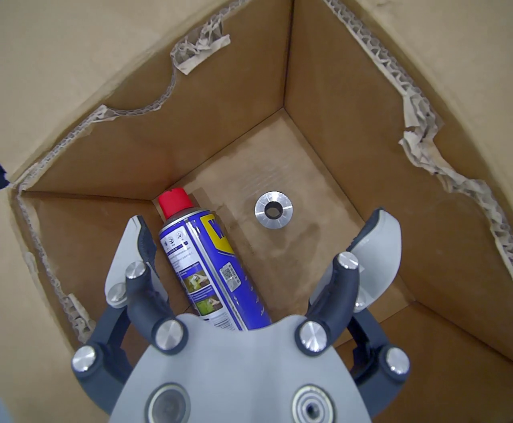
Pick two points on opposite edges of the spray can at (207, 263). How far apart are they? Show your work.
True size ~ 6.1 cm
Edges: (179, 279), (233, 250)
Size in the image = sqrt((233 - 179)**2 + (279 - 250)**2) = 61 px
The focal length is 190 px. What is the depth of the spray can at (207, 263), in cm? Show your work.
Distance = focal length * true size / size in the image = 190 * 6.1 / 61 = 19.0 cm
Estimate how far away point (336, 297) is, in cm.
7.2
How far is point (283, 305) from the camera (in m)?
0.236
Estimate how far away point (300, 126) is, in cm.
23.2
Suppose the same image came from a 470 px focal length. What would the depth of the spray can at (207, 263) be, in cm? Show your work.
Distance = focal length * true size / size in the image = 470 * 6.1 / 61 = 47.0 cm
